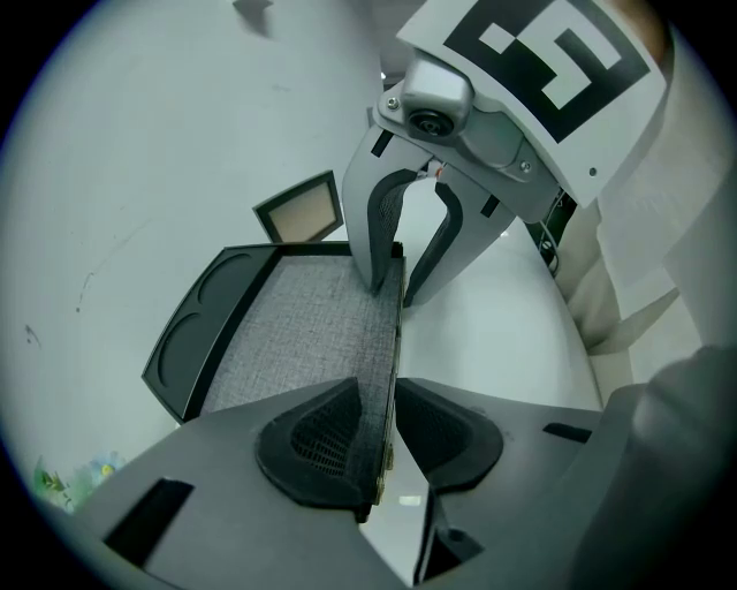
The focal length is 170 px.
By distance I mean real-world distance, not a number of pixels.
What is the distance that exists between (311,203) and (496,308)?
1.060 feet

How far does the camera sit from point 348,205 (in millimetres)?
108

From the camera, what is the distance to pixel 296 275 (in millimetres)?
176

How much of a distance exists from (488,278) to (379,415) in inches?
9.09

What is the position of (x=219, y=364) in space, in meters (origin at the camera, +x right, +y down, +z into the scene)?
(-0.134, 0.061, 0.118)

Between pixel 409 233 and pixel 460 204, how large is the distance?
234 millimetres

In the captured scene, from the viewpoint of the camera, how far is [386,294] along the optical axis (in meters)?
0.151

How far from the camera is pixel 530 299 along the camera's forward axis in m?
0.196

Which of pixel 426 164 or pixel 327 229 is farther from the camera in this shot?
pixel 327 229

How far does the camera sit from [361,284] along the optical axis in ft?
0.528

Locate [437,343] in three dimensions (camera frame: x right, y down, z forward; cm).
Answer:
(7.0, 5.3, 17.6)

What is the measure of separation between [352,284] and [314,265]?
54 mm

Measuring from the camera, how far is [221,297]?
0.150 meters

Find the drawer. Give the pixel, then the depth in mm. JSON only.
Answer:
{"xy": [294, 341], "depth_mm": 130}

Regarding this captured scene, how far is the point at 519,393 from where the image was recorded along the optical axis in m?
0.131

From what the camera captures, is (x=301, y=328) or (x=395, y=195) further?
(x=301, y=328)

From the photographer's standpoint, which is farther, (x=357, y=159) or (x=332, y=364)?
(x=332, y=364)

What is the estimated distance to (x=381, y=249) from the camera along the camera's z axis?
0.404 feet
